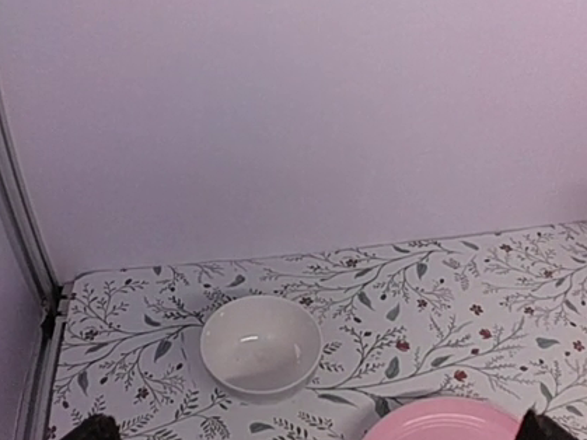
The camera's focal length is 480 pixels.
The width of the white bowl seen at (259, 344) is 115 mm.
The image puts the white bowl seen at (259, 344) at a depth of 475 mm.
